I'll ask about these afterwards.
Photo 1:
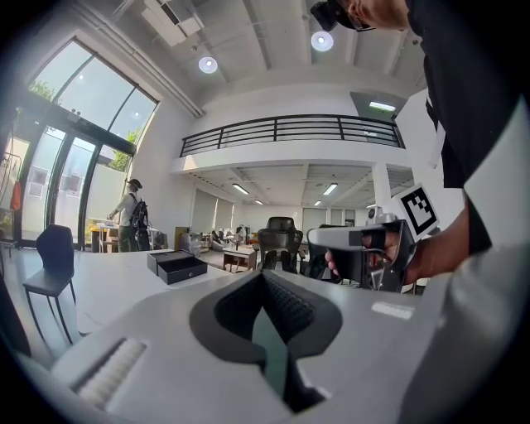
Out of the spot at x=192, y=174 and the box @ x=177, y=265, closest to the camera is the box @ x=177, y=265.
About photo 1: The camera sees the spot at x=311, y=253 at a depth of 1.47 meters.
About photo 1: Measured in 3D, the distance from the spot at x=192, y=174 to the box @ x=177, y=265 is 4.56 meters.
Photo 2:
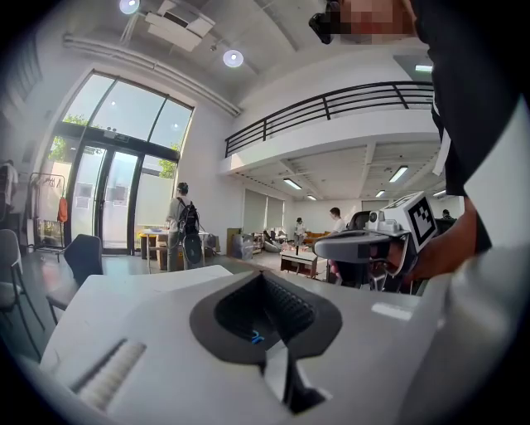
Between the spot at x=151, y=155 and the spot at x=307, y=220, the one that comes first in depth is the spot at x=151, y=155.
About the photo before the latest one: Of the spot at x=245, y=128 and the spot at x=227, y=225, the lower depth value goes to the spot at x=245, y=128.
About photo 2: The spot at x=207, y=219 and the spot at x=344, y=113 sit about 4.43 meters from each other.
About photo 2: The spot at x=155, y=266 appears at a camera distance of 2.03 meters.
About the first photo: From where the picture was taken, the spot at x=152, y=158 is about 2.86 meters away.
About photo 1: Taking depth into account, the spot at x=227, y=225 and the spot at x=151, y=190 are 4.41 meters apart.
